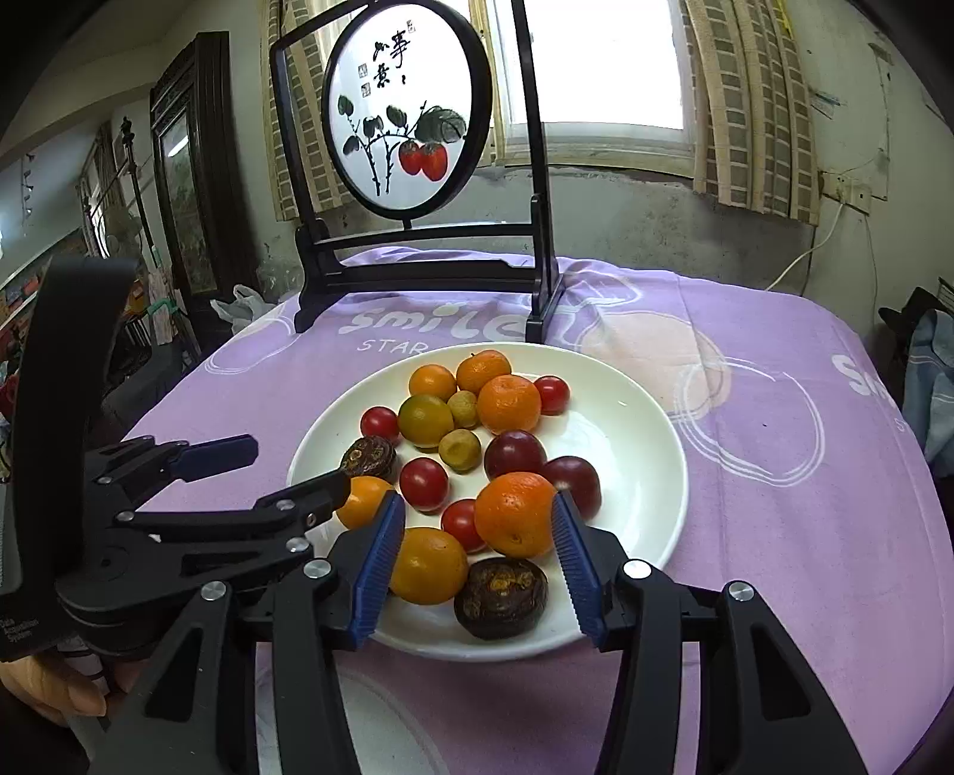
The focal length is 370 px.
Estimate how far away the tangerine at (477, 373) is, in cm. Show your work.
Actual size ≈ 4.3 cm
Edge pixels: (458, 386), (504, 355)
Size in the image = √((504 − 458)² + (386 − 355)²) = 55 px
Depth = focal length × actual size / size in the image = 370 × 4.3 / 55 = 28.9 cm
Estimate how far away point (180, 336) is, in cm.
139.5
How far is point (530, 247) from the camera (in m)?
1.004
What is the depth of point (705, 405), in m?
0.257
